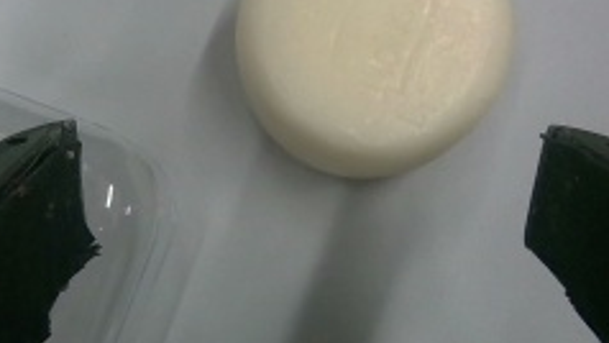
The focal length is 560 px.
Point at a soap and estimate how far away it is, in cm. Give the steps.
Pixel: (374, 31)
Edges: (236, 39), (513, 39)
Span in pixels = 513 − 236 = 277 px
True span ≈ 6.4 cm
Distance = focal length × true span / span in pixels = 560 × 6.4 / 277 = 12.9 cm
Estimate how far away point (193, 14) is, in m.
0.166
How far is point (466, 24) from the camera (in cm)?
12.6
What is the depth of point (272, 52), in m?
0.125
